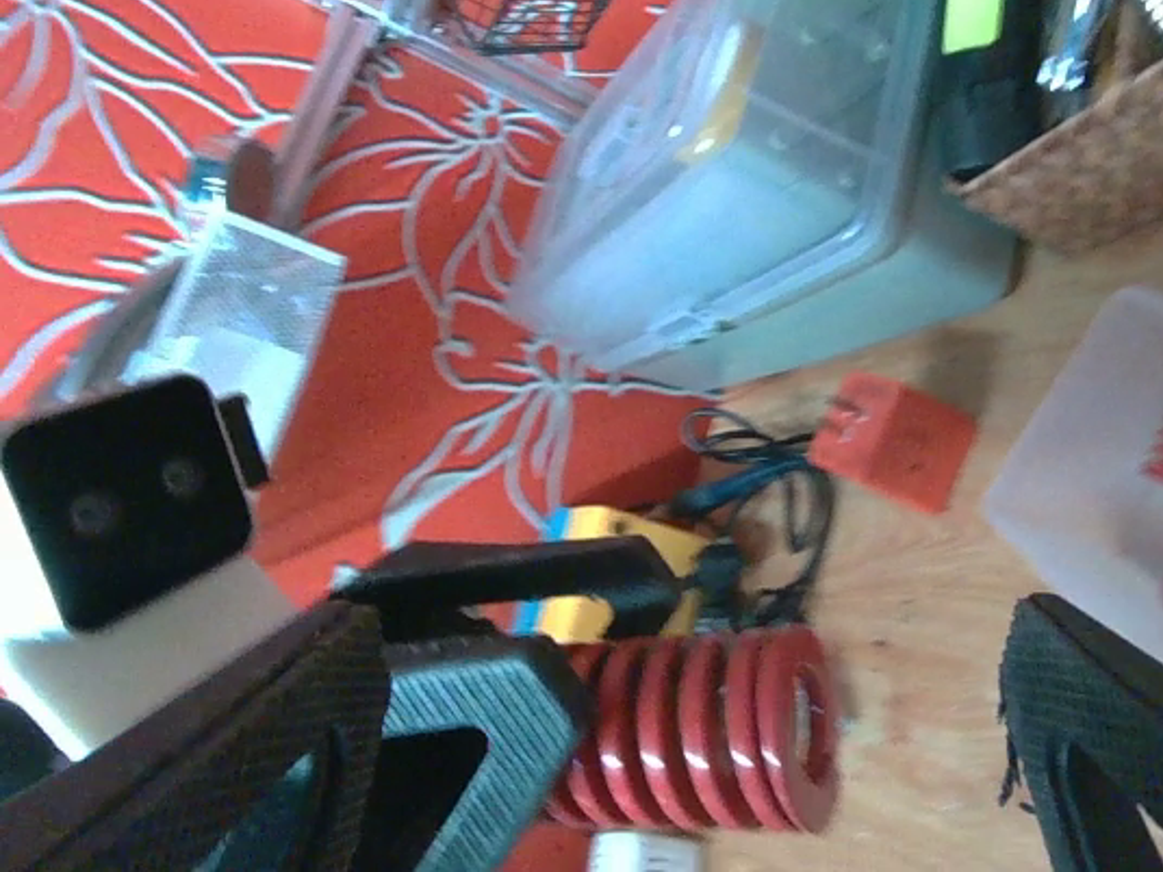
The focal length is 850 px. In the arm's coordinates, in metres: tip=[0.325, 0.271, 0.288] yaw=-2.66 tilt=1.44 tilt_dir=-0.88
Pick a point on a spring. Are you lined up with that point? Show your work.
Spring: at (717, 729)
Spot straight below the gripper: right of the image
Offset right in the image ~ -0.026 m
Offset up in the image ~ 0.004 m
Image right, in the arm's axes = (cos(yaw), sin(yaw)) = (cos(-2.66), sin(-2.66)) = (-0.886, -0.463)
Image up, in the arm's axes = (-sin(yaw), cos(yaw)) = (0.463, -0.886)
Move = offset right * image right + offset up * image up = -0.026 * (-0.886, -0.463) + 0.004 * (0.463, -0.886) = (0.025, 0.008) m
Goal = tip + move = (0.325, 0.271) + (0.025, 0.008) = (0.350, 0.279) m
Distance to move = sqrt(0.025**2 + 0.008**2) = 0.026 m
Lined up (within 0.02 m)? 0.026 >= 0.02, so no
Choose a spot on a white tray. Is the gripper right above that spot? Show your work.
White tray: at (1085, 419)
Spot straight below the gripper: right of the image
Offset right in the image ~ -0.049 m
Offset up in the image ~ 0.188 m
Image right, in the arm's axes = (cos(yaw), sin(yaw)) = (cos(-2.66), sin(-2.66)) = (-0.886, -0.463)
Image up, in the arm's axes = (-sin(yaw), cos(yaw)) = (0.463, -0.886)
Move = offset right * image right + offset up * image up = -0.049 * (-0.886, -0.463) + 0.188 * (0.463, -0.886) = (0.130, -0.144) m
Goal = tip + move = (0.325, 0.271) + (0.130, -0.144) = (0.455, 0.127) m
Distance to move = sqrt(0.130**2 + (-0.144)**2) = 0.194 m
Lined up (within 0.02 m)? 0.194 >= 0.02, so no
